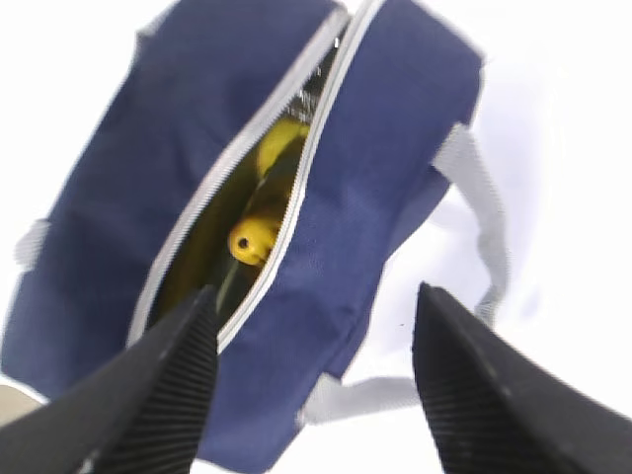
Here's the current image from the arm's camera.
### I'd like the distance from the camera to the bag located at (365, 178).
0.180 m.

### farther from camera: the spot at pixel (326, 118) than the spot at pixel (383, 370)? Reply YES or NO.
NO.

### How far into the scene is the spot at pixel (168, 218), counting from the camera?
0.189 m.

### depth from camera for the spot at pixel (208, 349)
0.111 m.

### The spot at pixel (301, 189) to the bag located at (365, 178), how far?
0.025 m.

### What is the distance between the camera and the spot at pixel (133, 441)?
0.069 m.

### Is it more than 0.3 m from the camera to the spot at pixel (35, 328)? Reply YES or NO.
NO.

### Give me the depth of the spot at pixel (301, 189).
0.174 m.

